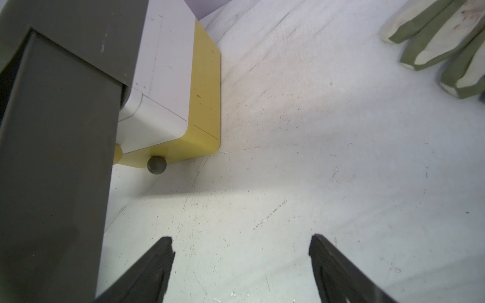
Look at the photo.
axial distance tip to the green-fingered glove at x=440, y=29 (millimetres):
144
wrist frame vert delta from the tool axis to the green-fingered glove at x=440, y=29 (millimetres; positive means up):
111
